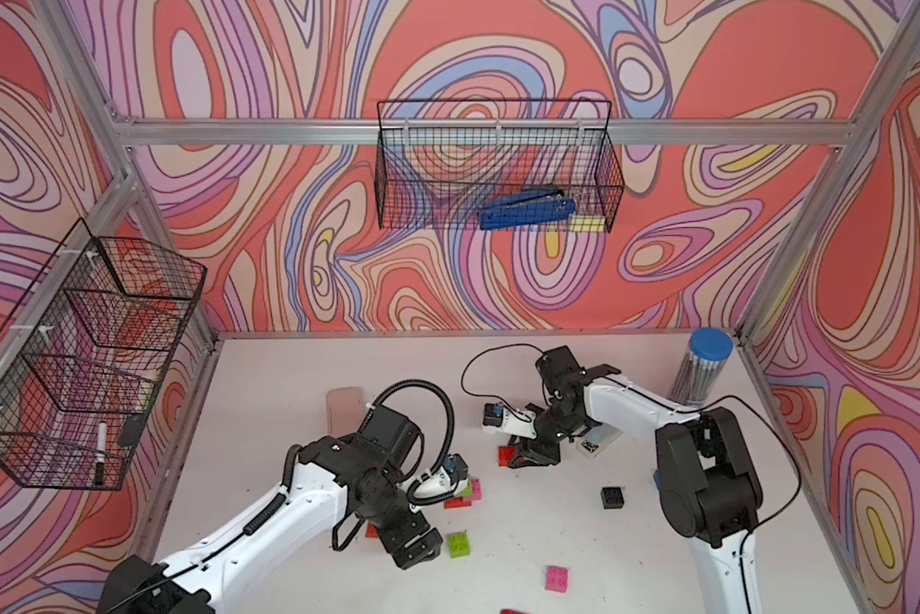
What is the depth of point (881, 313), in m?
0.878
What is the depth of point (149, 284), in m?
1.007
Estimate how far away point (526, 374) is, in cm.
92.3
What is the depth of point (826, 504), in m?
1.020
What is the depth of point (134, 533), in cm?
98.8
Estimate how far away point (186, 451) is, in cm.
104.7
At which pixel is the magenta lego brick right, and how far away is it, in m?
(557, 578), 0.873 m
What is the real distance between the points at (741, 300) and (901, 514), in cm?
52.6
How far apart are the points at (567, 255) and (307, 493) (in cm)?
77.6
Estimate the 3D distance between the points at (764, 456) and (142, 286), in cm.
100.9
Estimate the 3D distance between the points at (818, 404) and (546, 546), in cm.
57.3
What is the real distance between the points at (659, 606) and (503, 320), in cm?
65.1
